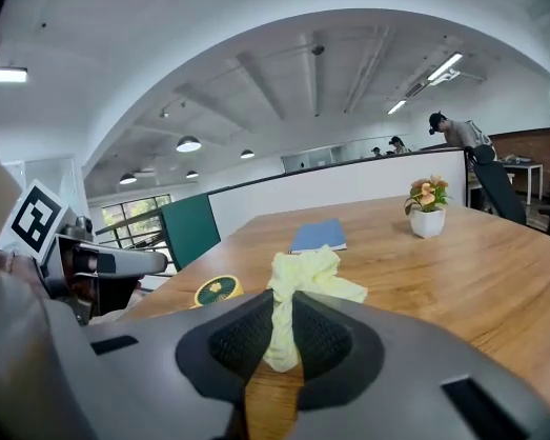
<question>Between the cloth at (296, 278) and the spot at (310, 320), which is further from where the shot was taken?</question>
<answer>the cloth at (296, 278)</answer>
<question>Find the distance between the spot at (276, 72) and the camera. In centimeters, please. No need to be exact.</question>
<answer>280 centimeters</answer>
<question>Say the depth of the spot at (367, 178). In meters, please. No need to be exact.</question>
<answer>0.82 meters</answer>
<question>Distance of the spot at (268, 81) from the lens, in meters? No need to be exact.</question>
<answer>3.10 meters</answer>
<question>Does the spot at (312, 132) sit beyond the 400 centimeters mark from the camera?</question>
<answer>yes</answer>
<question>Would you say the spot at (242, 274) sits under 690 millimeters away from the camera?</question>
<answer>yes</answer>
